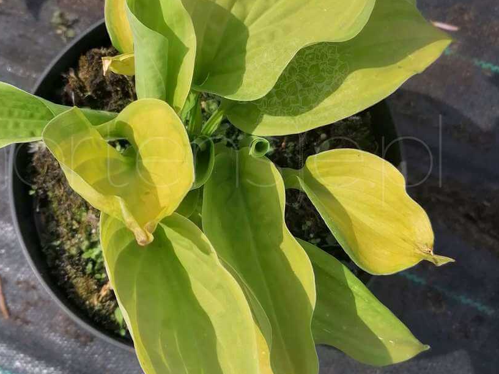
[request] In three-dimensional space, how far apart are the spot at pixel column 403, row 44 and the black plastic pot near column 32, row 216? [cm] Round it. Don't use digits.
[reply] twenty centimetres
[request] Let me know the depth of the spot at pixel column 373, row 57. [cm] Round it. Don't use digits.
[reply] thirty-one centimetres
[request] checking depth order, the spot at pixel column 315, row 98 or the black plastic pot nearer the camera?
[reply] the spot at pixel column 315, row 98
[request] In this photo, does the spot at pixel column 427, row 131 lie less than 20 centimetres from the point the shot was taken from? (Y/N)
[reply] N
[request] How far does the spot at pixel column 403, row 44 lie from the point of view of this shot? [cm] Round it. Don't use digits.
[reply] thirty-one centimetres
